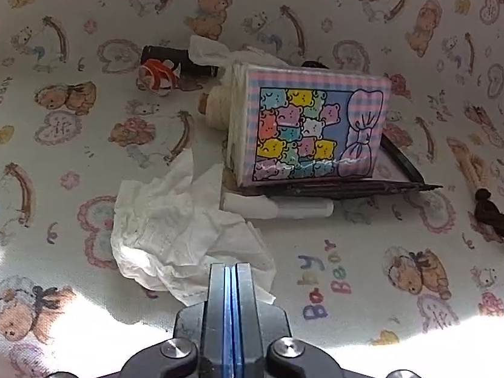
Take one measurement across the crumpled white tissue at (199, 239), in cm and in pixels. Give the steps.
Physical size ≈ 5.2 cm
Opposite edges: (125, 277), (243, 218)
Size in the image = sqrt((243 - 125)^2 + (277 - 218)^2) = 132 px
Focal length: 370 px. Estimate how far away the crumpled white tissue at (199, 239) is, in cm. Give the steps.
Depth = focal length * physical size / size in the image = 370 * 5.2 / 132 = 14.6 cm
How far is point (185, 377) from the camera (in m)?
0.074
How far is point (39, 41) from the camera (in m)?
0.226
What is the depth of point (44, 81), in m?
0.209
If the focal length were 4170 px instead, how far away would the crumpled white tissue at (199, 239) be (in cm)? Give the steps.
Depth = focal length * physical size / size in the image = 4170 * 5.2 / 132 = 164.3 cm
